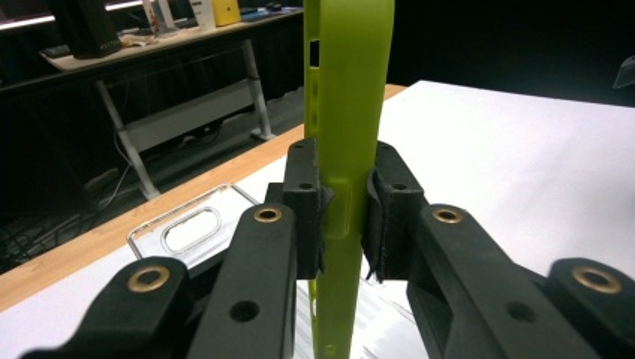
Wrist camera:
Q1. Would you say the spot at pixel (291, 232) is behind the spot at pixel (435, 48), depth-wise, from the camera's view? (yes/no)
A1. no

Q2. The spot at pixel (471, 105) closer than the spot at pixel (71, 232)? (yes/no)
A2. yes

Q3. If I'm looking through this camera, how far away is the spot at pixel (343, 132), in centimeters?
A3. Around 8.6 cm.

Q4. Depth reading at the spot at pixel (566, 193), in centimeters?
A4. About 35.3 cm.

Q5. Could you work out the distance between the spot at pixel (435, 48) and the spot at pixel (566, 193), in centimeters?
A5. Straight line: 90.7 cm.

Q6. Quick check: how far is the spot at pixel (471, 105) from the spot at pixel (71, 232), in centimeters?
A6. I get 179.9 cm.

